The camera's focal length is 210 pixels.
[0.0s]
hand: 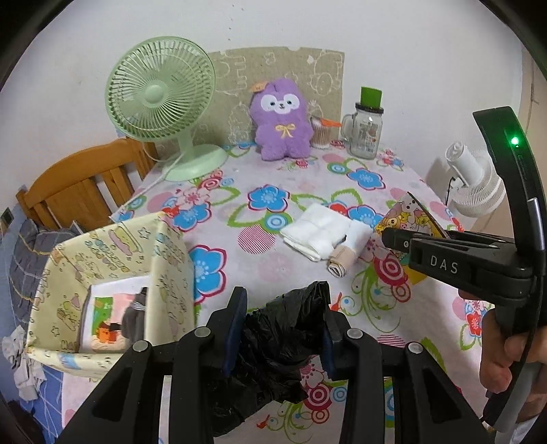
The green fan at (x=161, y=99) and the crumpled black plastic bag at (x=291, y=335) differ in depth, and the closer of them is the crumpled black plastic bag.
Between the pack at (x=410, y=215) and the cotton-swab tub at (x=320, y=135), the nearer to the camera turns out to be the pack.
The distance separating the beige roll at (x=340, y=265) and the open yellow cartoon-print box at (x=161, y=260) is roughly 18.9 cm.
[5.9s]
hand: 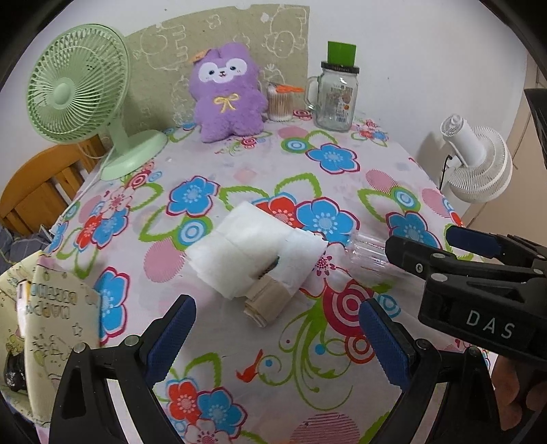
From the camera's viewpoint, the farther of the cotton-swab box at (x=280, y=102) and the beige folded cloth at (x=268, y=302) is the cotton-swab box.
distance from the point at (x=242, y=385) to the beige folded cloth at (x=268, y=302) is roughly 7.2 cm
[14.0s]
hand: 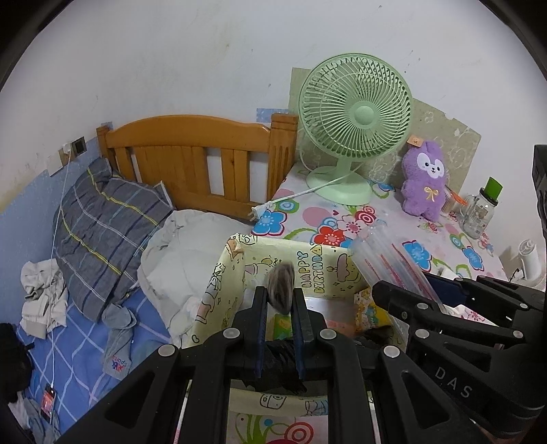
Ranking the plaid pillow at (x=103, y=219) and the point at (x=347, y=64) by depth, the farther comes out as the plaid pillow at (x=103, y=219).
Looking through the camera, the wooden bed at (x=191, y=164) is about 67.6 cm away.
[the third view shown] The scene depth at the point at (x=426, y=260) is 33.9 cm.
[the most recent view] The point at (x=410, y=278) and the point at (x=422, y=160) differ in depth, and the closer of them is the point at (x=410, y=278).
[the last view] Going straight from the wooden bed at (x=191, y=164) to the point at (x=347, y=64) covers 60.6 cm.
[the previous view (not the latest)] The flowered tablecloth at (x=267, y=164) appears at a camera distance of 29.5 cm.
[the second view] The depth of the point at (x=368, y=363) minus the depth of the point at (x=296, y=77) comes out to -23.9 cm.
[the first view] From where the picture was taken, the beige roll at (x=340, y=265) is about 23.5 cm away.
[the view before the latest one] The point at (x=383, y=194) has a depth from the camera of 25.4 cm.
